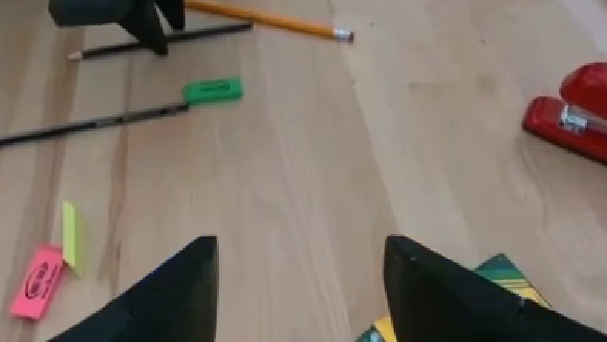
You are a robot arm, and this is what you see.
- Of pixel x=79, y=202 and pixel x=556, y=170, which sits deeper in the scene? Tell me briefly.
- Pixel x=556, y=170 is further away.
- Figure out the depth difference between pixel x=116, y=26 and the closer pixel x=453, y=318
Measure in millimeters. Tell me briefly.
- It's 380 millimetres farther away.
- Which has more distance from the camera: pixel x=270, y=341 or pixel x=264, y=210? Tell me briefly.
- Farther: pixel x=264, y=210
